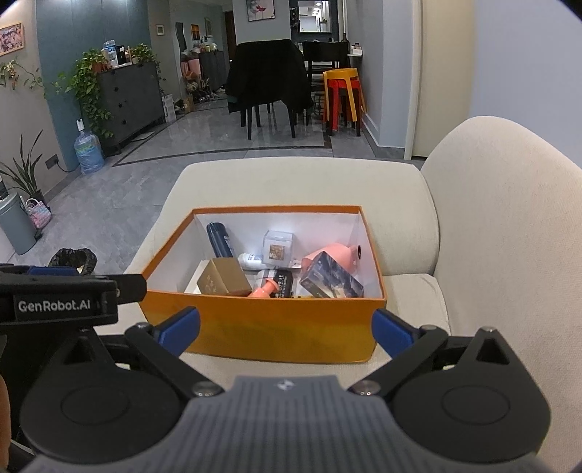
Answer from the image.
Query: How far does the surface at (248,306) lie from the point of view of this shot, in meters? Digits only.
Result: 0.26
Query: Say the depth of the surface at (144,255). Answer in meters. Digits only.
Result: 0.54
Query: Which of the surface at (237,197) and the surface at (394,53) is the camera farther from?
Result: surface at (394,53)
